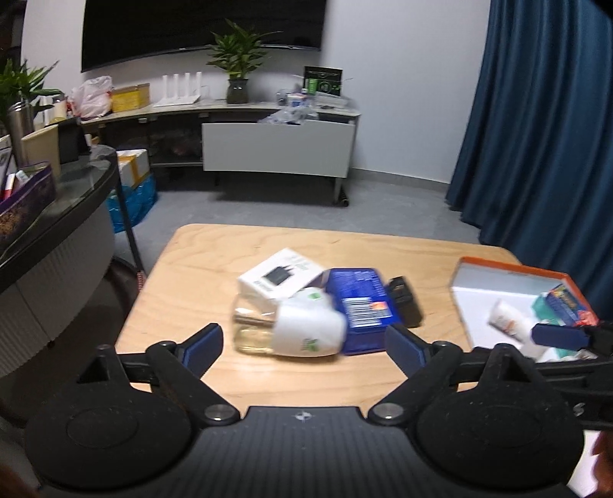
**camera to the blue tin at pixel (x=360, y=306) distance pls
(Unit: inches)**
9.5

**camera to the wooden table at pixel (x=267, y=375) distance pls
(Unit: inches)**
8.4

**camera to the cabinet at pixel (x=276, y=149) distance pls
(Unit: inches)**
39.0

**camera to the white box at pixel (x=280, y=275) distance pls
(Unit: inches)**
10.7

**camera to the point at (x=228, y=389) distance pls
(Unit: inches)**
7.9

**camera to the point at (x=329, y=127) distance pls
(Unit: inches)**
37.0

